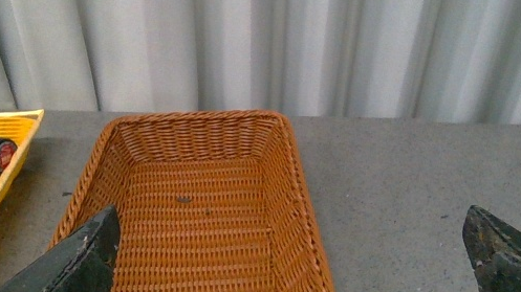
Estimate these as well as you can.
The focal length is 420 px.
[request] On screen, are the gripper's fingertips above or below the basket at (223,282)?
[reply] Above
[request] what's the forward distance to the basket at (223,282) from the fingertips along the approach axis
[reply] ~0.200 metres
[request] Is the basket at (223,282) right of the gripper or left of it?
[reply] Left
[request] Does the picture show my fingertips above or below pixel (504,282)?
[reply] Above
